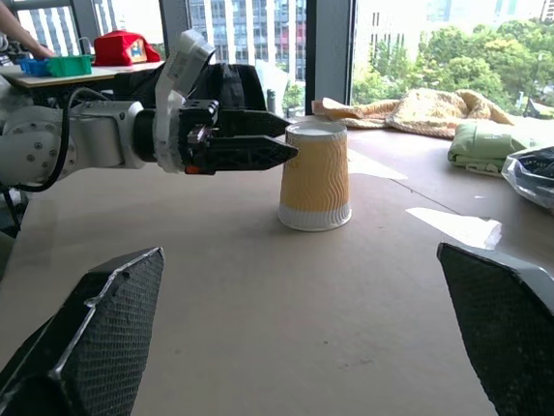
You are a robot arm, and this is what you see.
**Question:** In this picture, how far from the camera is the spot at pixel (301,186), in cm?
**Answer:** The spot at pixel (301,186) sits about 33.7 centimetres away.

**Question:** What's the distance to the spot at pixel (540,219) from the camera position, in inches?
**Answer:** 14.3 inches, roughly.

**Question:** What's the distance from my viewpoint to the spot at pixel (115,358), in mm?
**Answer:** Approximately 70 millimetres.

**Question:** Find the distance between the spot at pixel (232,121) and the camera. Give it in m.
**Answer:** Looks like 0.370 metres.

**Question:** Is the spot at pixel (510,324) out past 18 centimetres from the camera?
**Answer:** no

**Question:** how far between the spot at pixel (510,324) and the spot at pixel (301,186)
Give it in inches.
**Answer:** About 10.5 inches apart.

